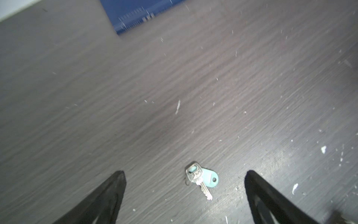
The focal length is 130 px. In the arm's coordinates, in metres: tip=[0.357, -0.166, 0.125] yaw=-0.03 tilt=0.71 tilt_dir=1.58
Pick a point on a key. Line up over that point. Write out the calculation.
Key: at (201, 180)
Where the gripper would land: (184, 159)
Error right in the image ≈ 0.025 m
Error up in the image ≈ -0.029 m
Image right, in the arm's axes = (cos(yaw), sin(yaw)) = (cos(-0.03), sin(-0.03)) = (1.000, -0.030)
Image up, in the arm's axes = (-sin(yaw), cos(yaw)) = (0.030, 1.000)
Move = error right × image right + error up × image up = 0.025 × (1.000, -0.030) + (-0.029) × (0.030, 1.000) = (0.024, -0.030) m
Target = tip + move = (0.357, -0.166) + (0.024, -0.030) = (0.381, -0.196) m
Distance to move = √(0.024² + (-0.030)²) = 0.038 m
Lined up to begin with (within 0.02 m)? 0.038 ≥ 0.02, so no
